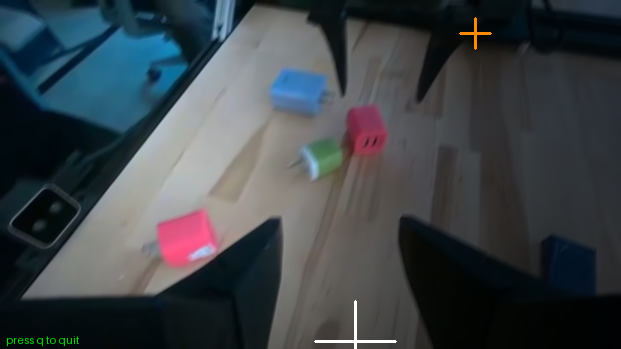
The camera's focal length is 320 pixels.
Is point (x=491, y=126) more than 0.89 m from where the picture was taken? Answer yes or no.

no

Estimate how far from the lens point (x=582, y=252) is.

Point (x=582, y=252) lies at roughly 0.256 m from the camera.

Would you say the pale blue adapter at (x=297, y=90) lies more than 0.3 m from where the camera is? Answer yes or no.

yes

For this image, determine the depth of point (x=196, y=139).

Seen from the camera, point (x=196, y=139) lies at a depth of 0.353 m.

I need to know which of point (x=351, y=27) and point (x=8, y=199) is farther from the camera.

As for point (x=351, y=27) and point (x=8, y=199), the farther away is point (x=351, y=27).

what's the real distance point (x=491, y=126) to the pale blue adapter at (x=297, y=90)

The actual distance between point (x=491, y=126) and the pale blue adapter at (x=297, y=90) is close to 0.227 m.

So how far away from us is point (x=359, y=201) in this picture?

The camera is separated from point (x=359, y=201) by 0.307 m.

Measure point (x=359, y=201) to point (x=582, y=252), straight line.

The direct distance between point (x=359, y=201) and point (x=582, y=252) works out to 0.188 m.

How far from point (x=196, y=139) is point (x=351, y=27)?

As the crow flies, point (x=351, y=27) to point (x=196, y=139) is 0.291 m.

